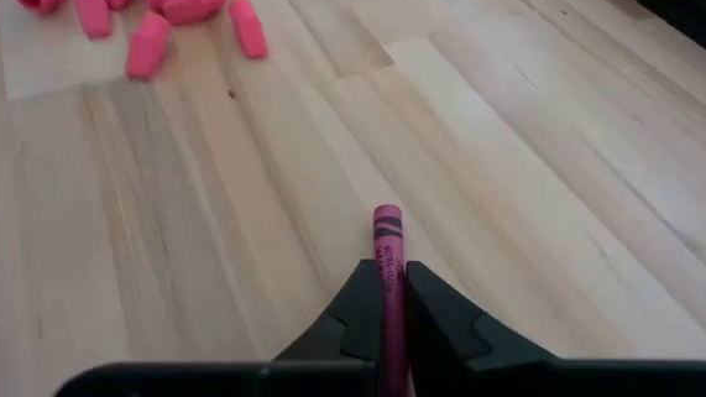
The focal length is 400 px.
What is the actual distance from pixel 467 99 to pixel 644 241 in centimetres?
8.0

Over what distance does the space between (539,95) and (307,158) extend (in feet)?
0.34

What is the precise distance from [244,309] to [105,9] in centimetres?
13.9

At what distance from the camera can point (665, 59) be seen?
0.19 metres

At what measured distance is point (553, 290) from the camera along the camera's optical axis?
11.7 cm

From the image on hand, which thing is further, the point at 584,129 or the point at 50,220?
the point at 584,129

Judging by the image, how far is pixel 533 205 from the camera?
0.13 m

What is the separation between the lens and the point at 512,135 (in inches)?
5.98

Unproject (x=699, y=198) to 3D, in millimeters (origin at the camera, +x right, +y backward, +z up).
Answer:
(126, -144, 0)

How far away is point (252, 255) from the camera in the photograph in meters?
0.11

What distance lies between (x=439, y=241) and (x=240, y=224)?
2.37 inches

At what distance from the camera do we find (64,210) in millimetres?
116

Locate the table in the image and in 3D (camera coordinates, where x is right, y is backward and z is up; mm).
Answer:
(558,168), at (75, -145, 11)

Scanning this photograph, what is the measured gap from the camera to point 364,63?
0.17m

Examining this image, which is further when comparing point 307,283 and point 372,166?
point 372,166

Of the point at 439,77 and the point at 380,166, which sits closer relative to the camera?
the point at 380,166

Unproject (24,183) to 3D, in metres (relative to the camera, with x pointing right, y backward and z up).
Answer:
(-0.098, -0.120, 0.004)

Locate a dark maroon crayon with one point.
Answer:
(387, 293)

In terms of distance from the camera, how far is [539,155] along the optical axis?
14.8 cm
